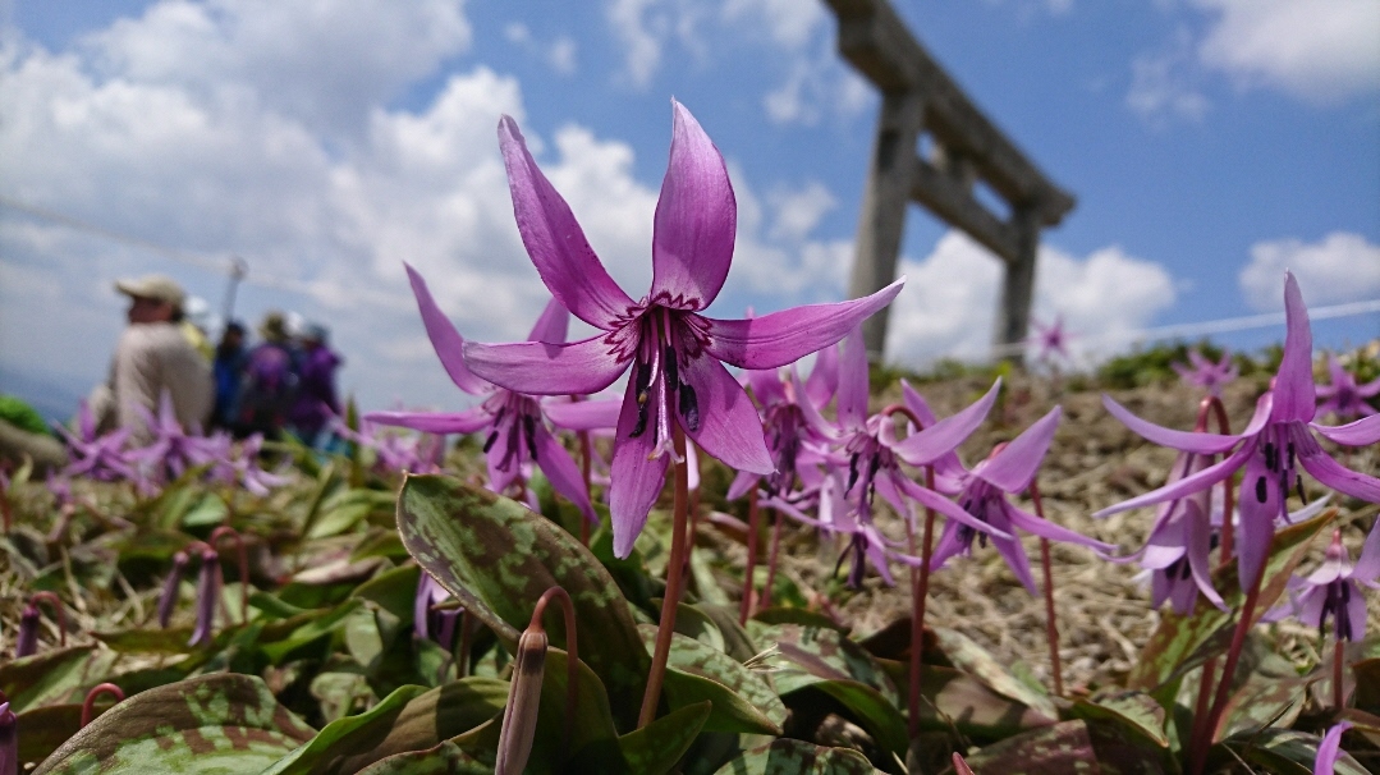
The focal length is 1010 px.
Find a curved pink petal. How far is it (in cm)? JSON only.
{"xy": [556, 238], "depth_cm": 16.2}
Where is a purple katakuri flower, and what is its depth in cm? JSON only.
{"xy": [654, 326], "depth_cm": 17.7}
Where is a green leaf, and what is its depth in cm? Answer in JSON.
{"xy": [519, 576], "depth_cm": 20.4}
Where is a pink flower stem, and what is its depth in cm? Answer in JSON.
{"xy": [670, 585], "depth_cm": 17.2}
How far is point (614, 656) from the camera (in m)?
0.209
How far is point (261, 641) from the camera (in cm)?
28.1
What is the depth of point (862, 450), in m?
0.242
